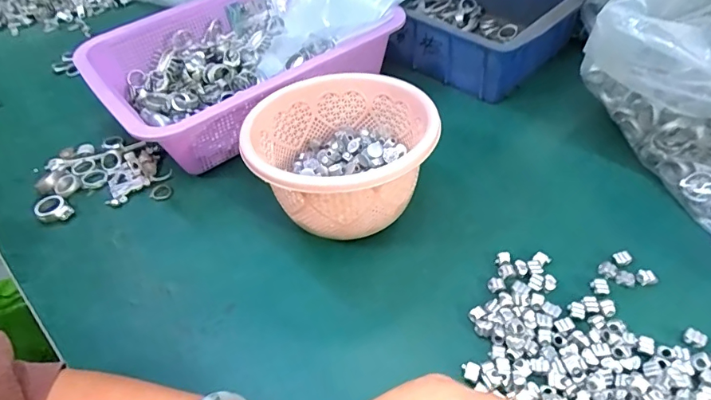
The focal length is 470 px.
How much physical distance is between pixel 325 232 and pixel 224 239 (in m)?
0.10

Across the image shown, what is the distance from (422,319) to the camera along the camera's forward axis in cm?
34.0

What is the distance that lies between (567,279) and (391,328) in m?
0.14

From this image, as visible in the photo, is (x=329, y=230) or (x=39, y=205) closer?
(x=329, y=230)

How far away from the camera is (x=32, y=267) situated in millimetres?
402

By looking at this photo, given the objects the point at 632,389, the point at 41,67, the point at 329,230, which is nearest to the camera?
the point at 632,389

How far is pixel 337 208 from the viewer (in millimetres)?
337

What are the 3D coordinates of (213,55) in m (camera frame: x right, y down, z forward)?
(-0.166, -0.168, 0.546)

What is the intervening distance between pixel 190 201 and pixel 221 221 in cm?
4.5

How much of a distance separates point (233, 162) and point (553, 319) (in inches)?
12.58

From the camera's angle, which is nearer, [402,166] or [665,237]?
[402,166]

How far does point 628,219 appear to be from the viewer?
387 millimetres

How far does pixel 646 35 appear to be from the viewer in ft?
1.07

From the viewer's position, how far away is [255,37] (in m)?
0.54

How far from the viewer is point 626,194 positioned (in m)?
0.41

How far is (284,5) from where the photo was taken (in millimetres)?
604

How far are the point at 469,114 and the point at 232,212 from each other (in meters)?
0.27

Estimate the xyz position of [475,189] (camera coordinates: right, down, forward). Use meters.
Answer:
(0.108, -0.010, 0.421)

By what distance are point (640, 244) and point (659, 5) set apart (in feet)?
0.63

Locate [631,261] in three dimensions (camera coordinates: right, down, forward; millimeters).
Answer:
(207, 46, 352)

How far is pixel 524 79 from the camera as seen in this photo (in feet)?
1.71

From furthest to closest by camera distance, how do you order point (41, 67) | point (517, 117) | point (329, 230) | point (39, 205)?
point (41, 67), point (517, 117), point (39, 205), point (329, 230)

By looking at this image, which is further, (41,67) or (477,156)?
(41,67)
